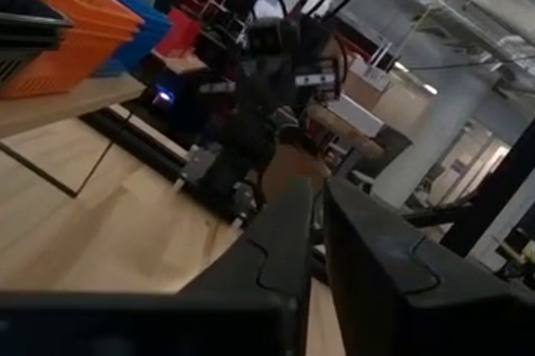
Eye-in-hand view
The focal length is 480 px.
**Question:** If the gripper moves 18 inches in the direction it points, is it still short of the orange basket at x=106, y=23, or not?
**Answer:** nope

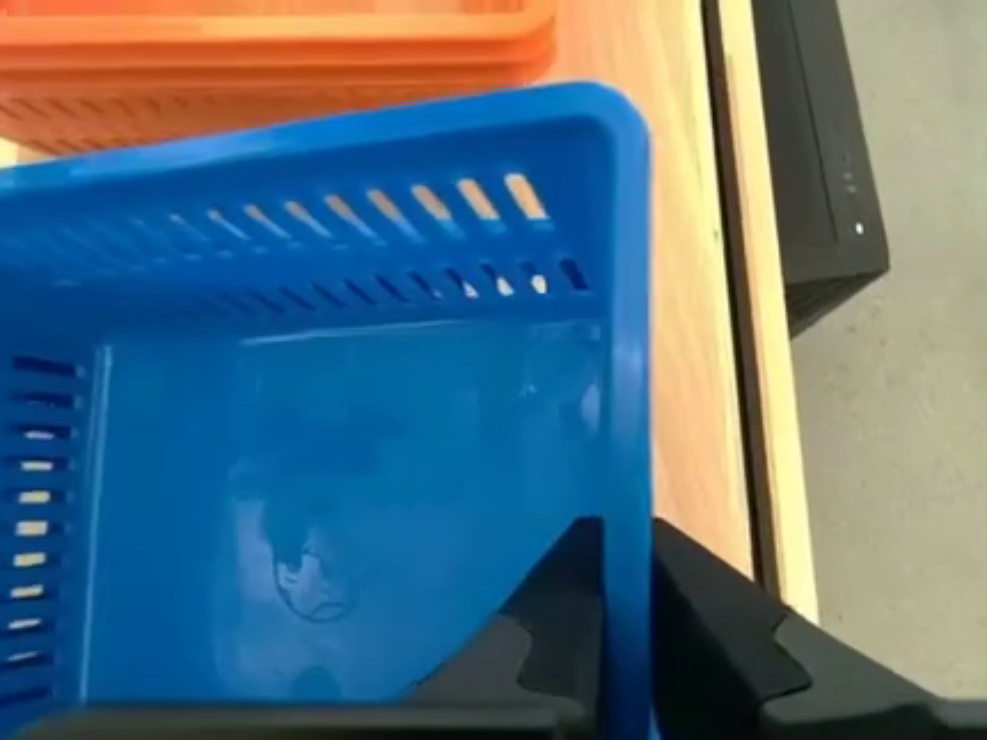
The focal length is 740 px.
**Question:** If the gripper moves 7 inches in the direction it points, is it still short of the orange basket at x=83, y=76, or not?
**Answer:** nope

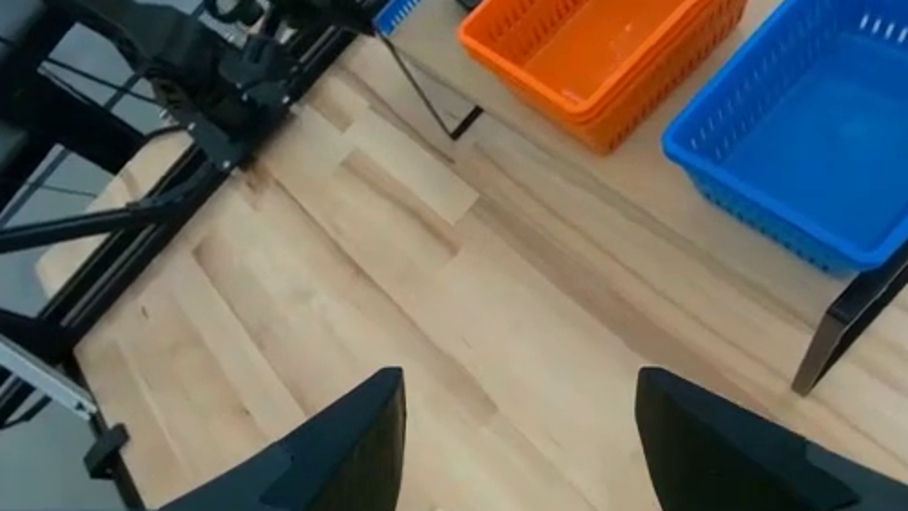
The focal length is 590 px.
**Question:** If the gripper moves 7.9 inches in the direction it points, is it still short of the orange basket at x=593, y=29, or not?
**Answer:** yep

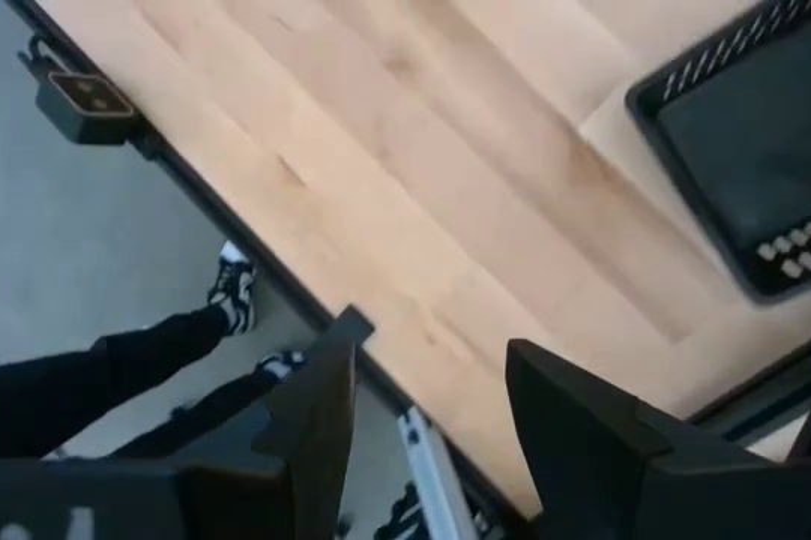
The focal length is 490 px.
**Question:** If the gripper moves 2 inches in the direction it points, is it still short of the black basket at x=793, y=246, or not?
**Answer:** yep

